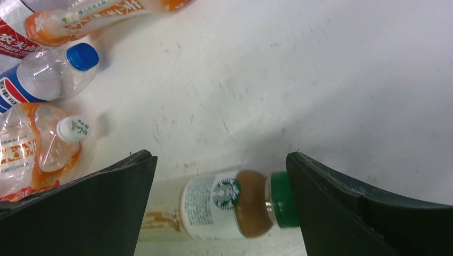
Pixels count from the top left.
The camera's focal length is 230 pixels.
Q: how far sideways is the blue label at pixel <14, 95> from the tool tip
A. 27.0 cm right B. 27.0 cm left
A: B. 27.0 cm left
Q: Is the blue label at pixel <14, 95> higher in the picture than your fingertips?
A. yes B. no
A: A. yes
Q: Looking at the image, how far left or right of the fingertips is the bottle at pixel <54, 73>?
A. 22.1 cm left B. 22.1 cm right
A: A. 22.1 cm left
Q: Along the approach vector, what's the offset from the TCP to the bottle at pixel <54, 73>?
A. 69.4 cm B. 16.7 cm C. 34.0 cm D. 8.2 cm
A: B. 16.7 cm
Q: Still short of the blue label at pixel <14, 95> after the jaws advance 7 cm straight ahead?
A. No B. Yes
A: B. Yes
